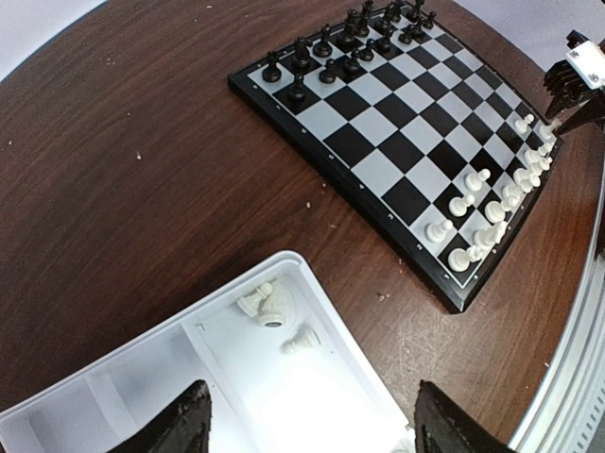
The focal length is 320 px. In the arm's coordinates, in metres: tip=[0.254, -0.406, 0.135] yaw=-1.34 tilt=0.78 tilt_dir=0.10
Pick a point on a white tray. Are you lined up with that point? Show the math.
White tray: pixel (316, 400)
Spot straight below the gripper: (290, 371)
Gap right in the picture ≈ 0.019 m
Gap up in the picture ≈ -0.022 m
Picture right, in the arm's axes = (cos(yaw), sin(yaw)) = (cos(-1.34), sin(-1.34)) = (0.229, -0.973)
Picture up, in the arm's axes = (-sin(yaw), cos(yaw)) = (0.973, 0.229)
Move = gap right × picture right + gap up × picture up = 0.019 × (0.229, -0.973) + (-0.022) × (0.973, 0.229) = (-0.017, -0.024) m
Goal = tip + move = (0.254, -0.406) + (-0.017, -0.024) = (0.237, -0.430) m
Length of the move = √((-0.017)² + (-0.024)²) = 0.029 m
Lined up (within 0.02 m)? 0.029 ≥ 0.02, so no
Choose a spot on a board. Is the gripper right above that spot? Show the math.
Board: pixel (395, 134)
Spot straight below the gripper: (290, 371)
Gap right in the picture ≈ 0.083 m
Gap up in the picture ≈ 0.188 m
Picture right, in the arm's axes = (cos(yaw), sin(yaw)) = (cos(-1.34), sin(-1.34)) = (0.229, -0.973)
Picture up, in the arm's axes = (-sin(yaw), cos(yaw)) = (0.973, 0.229)
Move = gap right × picture right + gap up × picture up = 0.083 × (0.229, -0.973) + 0.188 × (0.973, 0.229) = (0.202, -0.038) m
Goal = tip + move = (0.254, -0.406) + (0.202, -0.038) = (0.456, -0.444) m
Length of the move = √(0.202² + (-0.038)²) = 0.206 m
Lined up (within 0.02 m)? 0.206 ≥ 0.02, so no
